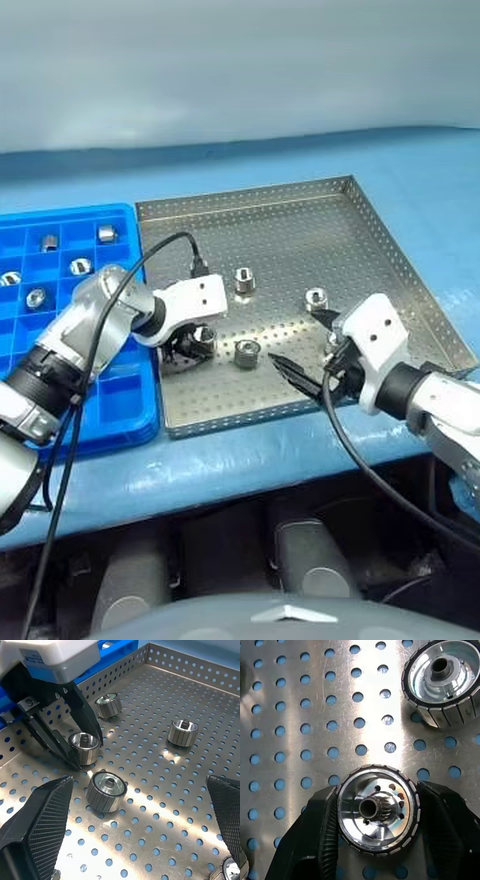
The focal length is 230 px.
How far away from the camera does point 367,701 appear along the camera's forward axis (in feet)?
0.411

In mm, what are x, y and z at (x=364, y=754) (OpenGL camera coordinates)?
(2, 3, -120)

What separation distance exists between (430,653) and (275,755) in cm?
9.7

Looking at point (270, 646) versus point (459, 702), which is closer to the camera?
point (459, 702)

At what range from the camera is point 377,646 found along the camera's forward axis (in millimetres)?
132

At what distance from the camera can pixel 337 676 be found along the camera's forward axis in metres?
0.131

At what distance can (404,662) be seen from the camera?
127mm

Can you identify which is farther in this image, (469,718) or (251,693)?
(251,693)

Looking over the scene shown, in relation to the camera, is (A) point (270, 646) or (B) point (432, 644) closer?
(B) point (432, 644)

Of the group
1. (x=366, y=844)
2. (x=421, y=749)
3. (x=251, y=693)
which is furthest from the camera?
(x=251, y=693)

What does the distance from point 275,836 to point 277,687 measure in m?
0.087

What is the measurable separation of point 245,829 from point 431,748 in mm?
109

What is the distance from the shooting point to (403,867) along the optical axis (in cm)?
10.2

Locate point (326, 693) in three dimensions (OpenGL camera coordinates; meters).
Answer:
(-0.019, 0.038, -0.130)

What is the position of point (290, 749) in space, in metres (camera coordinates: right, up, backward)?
(-0.039, 0.006, -0.128)

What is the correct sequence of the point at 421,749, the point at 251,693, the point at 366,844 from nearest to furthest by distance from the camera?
the point at 366,844 < the point at 421,749 < the point at 251,693

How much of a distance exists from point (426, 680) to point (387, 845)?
0.073 m

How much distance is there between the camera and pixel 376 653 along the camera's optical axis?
130 mm

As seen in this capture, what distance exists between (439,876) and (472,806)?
0.038 meters

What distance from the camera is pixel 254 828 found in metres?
0.124

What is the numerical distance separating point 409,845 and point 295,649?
5.12 inches

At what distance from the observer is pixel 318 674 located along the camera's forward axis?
0.133 meters

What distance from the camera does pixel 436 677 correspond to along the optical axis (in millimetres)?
98
